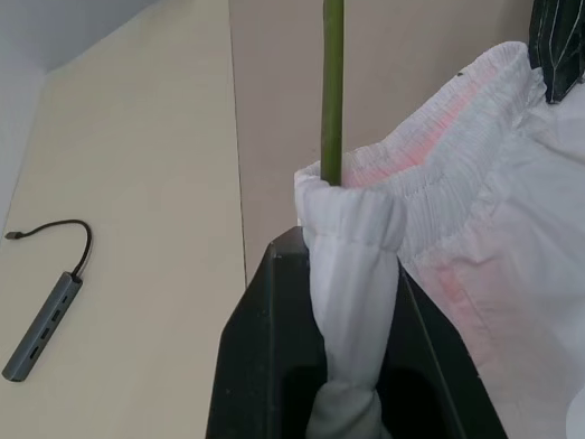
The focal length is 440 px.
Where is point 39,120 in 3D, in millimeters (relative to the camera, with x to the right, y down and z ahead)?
(-409, -161, 693)

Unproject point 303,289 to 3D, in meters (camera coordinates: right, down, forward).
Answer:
(0.002, 0.011, 0.067)

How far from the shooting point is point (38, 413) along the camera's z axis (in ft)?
1.29

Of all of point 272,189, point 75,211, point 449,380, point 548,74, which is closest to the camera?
point 449,380

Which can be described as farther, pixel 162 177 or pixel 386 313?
pixel 162 177

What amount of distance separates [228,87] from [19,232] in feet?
1.13

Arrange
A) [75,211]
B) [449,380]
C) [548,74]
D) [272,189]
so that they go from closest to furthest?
[449,380], [548,74], [272,189], [75,211]

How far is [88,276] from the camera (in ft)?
1.46

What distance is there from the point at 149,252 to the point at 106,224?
0.09m

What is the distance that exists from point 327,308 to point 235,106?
0.41 meters

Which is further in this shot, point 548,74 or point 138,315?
point 138,315

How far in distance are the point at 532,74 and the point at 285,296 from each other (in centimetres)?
22.1

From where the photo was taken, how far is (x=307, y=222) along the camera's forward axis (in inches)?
2.82

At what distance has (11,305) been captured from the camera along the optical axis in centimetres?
49.8

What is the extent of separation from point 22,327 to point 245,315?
0.51 m

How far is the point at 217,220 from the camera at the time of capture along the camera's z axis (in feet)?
1.27

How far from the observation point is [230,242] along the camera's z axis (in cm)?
36.6

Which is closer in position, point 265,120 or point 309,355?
point 309,355

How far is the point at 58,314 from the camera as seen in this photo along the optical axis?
43.4 cm

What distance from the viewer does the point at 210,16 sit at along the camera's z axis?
0.57 metres

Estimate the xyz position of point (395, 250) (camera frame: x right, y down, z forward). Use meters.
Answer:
(0.015, 0.005, 0.066)

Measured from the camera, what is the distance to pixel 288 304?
0.06 meters

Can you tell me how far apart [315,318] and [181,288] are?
1.071 feet
